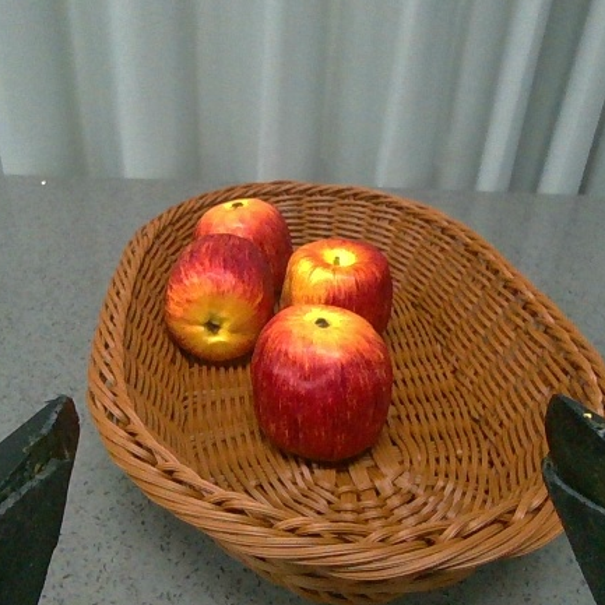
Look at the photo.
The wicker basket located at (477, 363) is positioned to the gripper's right.
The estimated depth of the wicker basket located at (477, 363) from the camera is 319 millimeters.
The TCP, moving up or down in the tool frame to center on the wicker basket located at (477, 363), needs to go 128 millimeters down.
